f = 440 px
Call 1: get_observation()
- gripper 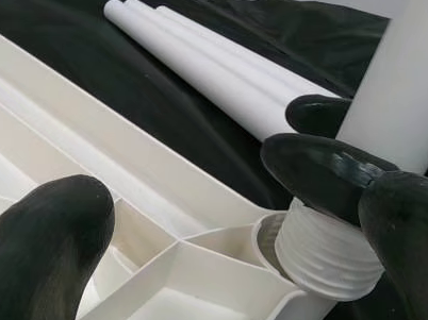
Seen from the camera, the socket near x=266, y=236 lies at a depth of 22 cm.
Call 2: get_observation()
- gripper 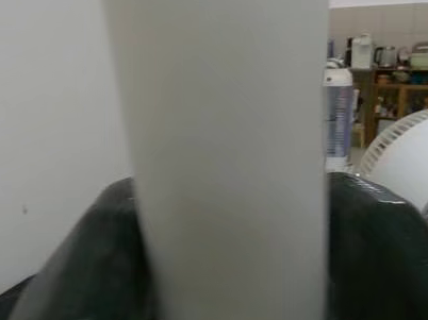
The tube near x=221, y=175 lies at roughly 6 cm from the camera.
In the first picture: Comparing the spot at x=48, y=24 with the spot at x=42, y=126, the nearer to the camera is the spot at x=42, y=126.
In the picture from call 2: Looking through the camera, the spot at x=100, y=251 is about 6 cm away.
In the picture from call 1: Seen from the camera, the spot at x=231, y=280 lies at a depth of 19 cm.
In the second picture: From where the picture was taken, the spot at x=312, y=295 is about 7 cm away.
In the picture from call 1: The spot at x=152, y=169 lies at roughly 27 cm from the camera.
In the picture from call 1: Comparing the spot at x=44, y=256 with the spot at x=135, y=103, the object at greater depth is the spot at x=135, y=103.
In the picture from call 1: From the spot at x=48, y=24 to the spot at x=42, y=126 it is 18 cm.
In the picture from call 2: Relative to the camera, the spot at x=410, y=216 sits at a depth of 7 cm.
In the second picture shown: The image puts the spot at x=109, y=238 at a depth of 7 cm.
